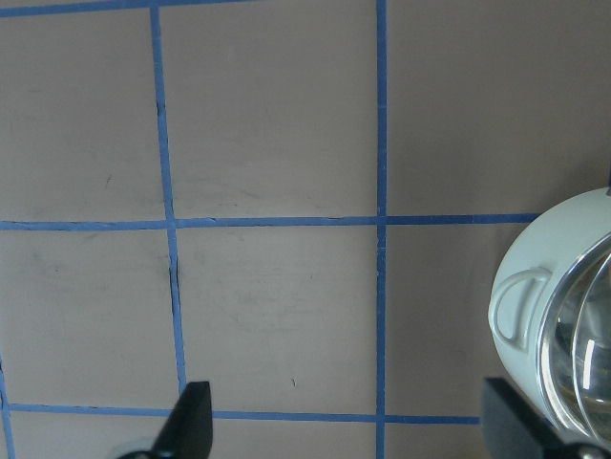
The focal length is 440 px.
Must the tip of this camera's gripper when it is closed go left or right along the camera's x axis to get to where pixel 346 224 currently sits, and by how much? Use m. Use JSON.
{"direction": "right", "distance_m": 0.028}

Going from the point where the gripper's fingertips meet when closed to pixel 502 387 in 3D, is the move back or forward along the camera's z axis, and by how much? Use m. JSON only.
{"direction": "back", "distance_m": 0.026}

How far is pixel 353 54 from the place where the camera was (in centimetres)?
45.9

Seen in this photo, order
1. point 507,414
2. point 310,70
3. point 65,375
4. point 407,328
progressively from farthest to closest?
point 65,375, point 407,328, point 310,70, point 507,414

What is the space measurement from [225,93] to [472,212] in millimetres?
295

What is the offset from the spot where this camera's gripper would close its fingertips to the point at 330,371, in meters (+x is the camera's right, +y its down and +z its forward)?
(0.013, 0.109, 0.358)

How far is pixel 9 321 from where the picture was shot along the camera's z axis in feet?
1.79

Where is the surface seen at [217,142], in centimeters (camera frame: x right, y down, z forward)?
(-10.2, -9.4, 48.6)

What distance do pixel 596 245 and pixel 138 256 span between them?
0.46 m

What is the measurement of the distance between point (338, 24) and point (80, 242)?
15.00 inches

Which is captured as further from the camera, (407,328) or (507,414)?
(407,328)

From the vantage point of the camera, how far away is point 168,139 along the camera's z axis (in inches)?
19.31

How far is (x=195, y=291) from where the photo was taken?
1.697 feet

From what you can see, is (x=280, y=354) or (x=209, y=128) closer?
(x=209, y=128)

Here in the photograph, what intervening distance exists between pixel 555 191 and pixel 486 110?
0.369ft

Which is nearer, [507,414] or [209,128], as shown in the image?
[507,414]

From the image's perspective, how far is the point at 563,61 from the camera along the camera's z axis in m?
0.44

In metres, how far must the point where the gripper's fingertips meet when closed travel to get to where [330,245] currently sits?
0.34

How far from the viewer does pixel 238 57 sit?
470 mm

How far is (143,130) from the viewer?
491mm

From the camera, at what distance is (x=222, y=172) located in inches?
19.34

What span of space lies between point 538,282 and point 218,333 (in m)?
0.35

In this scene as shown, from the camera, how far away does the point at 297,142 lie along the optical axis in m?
0.48

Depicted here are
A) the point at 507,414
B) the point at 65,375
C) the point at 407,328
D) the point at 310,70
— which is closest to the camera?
the point at 507,414

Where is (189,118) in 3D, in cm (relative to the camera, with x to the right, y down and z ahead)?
(-13.2, -12.1, 48.5)

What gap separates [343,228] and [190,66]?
241mm

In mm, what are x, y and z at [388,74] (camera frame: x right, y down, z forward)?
(81, -161, 459)
